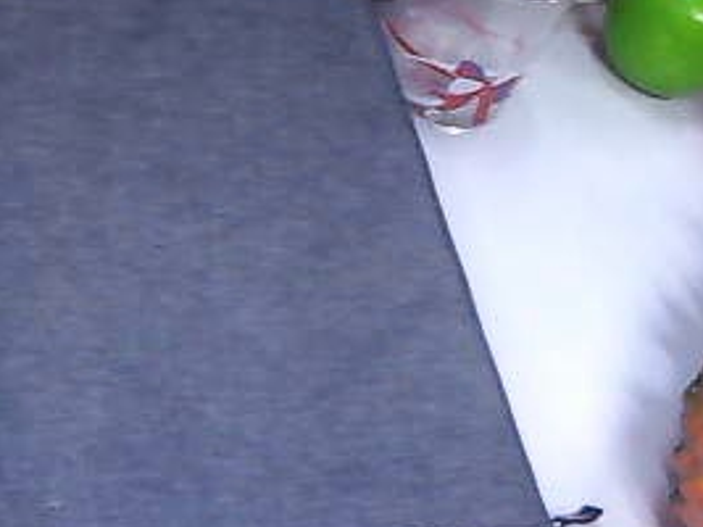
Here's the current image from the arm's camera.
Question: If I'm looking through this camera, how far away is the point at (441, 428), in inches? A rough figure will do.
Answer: 19 inches

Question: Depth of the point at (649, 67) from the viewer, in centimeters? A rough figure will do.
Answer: 68 centimeters

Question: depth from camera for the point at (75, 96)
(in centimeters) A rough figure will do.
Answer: 51 centimeters

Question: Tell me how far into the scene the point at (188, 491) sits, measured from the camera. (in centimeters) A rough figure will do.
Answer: 42 centimeters

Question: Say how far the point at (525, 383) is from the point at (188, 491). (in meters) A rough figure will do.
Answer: 0.18 meters

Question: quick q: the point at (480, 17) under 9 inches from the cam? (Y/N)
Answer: N

